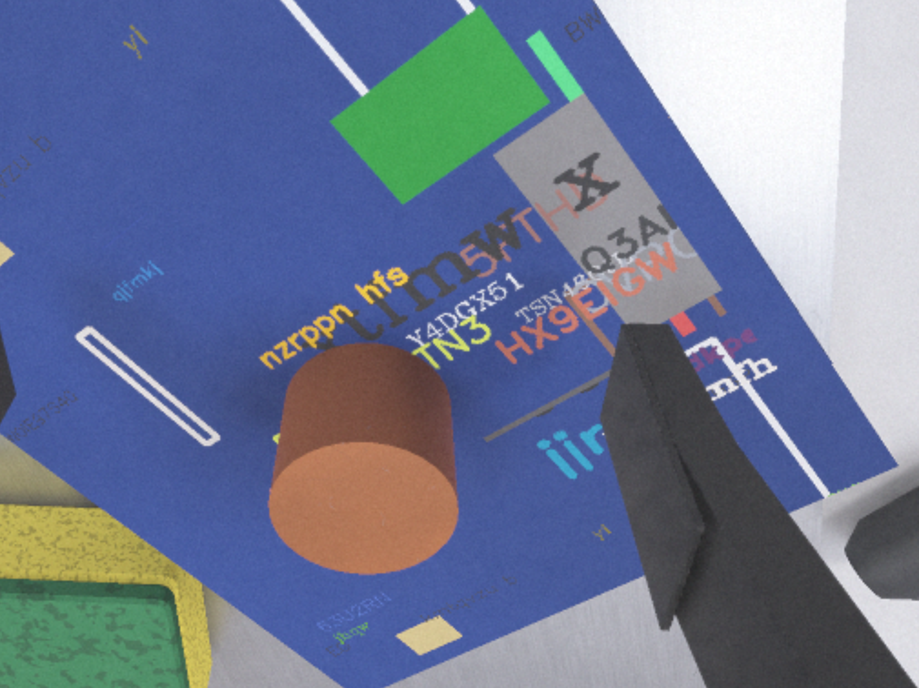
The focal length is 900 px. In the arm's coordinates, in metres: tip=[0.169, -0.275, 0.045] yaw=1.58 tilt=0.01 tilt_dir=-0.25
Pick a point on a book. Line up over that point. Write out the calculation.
Book: pixel (273, 212)
Where the gripper would land: (315, 284)
Error right in the picture ≈ -0.007 m
Error up in the picture ≈ 0.014 m
Picture right, in the arm's axes = (cos(yaw), sin(yaw)) = (cos(1.58), sin(1.58)) = (-0.009, 1.000)
Picture up, in the arm's axes = (-sin(yaw), cos(yaw)) = (-1.000, -0.009)
Move = error right * picture right + error up * picture up = -0.007 * (-0.009, 1.000) + 0.014 * (-1.000, -0.009) = (-0.014, -0.007) m
New position = tip + move = (0.169, -0.275) + (-0.014, -0.007) = (0.155, -0.282) m
Distance to move = sqrt((-0.014)^2 + (-0.007)^2) = 0.016 m
Lined up before moving (within 0.02 m)? 0.016 < 0.02, so yes
